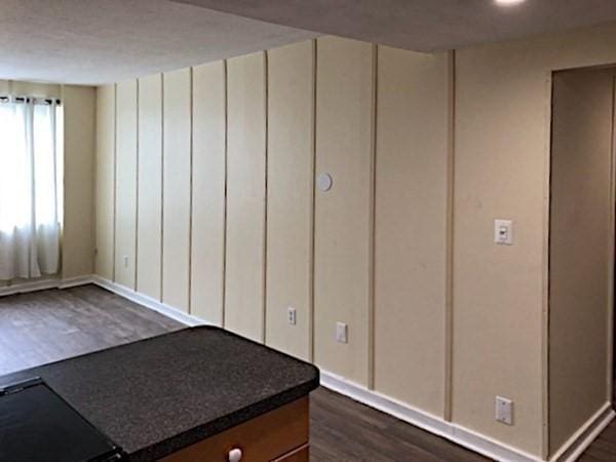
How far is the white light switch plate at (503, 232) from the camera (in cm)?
273.0
